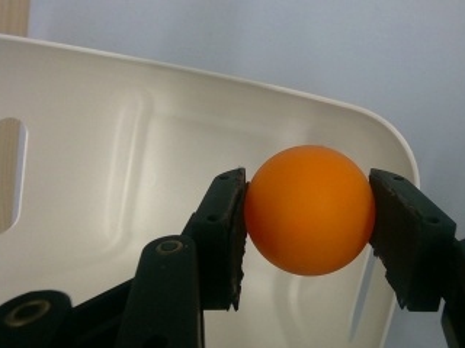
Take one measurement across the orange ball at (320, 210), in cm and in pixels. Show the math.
True size ≈ 3.5 cm
Edge pixels: (244, 210), (374, 210)
Size in the image = 374 − 244 = 130 px
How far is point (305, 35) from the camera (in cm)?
27.8
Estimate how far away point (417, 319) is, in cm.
28.9
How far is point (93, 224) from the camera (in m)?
0.311
